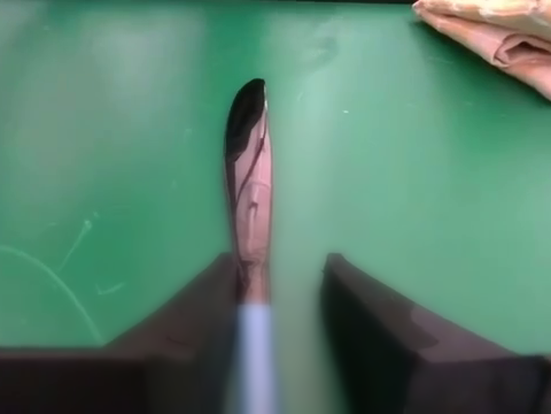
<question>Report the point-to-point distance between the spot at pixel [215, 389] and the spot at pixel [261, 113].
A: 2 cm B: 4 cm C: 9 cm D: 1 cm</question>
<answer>C</answer>
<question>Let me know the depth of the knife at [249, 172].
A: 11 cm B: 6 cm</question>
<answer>A</answer>
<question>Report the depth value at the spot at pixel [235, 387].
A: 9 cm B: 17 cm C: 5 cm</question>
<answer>A</answer>
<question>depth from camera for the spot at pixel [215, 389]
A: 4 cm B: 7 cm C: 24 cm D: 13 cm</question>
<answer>B</answer>
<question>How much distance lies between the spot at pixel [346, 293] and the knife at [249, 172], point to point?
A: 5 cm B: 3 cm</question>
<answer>A</answer>
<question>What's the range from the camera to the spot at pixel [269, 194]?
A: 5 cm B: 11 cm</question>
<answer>B</answer>
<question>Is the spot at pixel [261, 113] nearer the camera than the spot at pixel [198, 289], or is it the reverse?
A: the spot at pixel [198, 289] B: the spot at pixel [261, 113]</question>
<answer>A</answer>
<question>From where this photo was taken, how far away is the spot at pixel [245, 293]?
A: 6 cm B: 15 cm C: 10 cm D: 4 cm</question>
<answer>C</answer>
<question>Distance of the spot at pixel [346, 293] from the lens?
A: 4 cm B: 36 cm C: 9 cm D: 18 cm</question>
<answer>C</answer>
